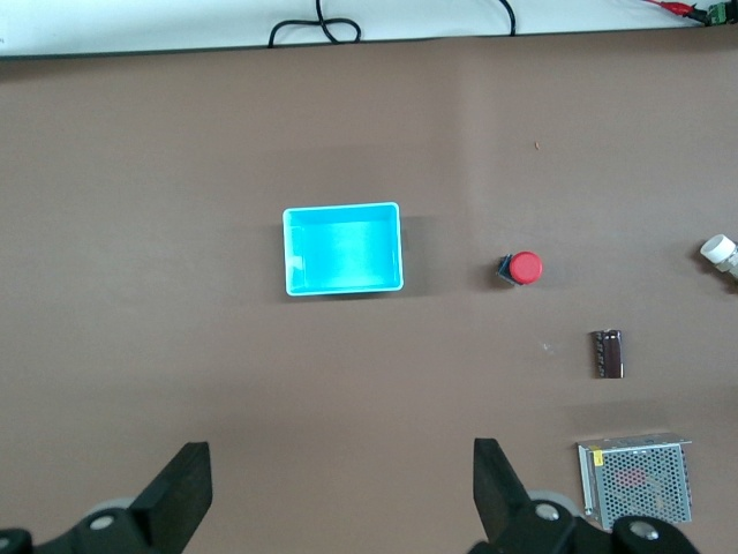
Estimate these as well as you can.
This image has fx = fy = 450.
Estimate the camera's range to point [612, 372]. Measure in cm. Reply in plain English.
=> The depth is 57.9cm.
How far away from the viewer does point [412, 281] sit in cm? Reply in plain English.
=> Approximately 61.5cm.
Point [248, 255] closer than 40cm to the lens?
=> no
